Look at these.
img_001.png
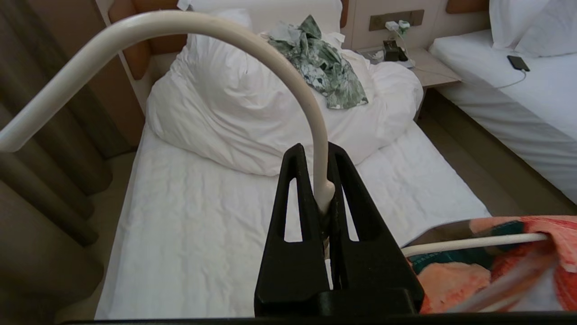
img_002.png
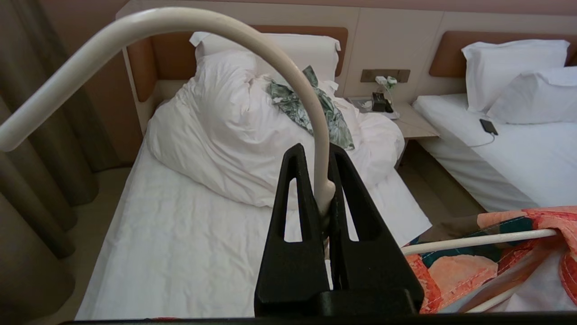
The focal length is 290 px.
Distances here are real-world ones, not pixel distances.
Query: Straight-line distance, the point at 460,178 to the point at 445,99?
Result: 674 mm
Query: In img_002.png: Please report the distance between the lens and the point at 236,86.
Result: 1052 mm
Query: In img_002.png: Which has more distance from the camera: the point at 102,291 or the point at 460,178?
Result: the point at 460,178
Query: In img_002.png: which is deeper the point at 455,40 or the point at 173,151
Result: the point at 455,40
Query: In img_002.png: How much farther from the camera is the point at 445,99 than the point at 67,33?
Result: 594 mm
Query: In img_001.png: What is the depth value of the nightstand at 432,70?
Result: 1746 mm
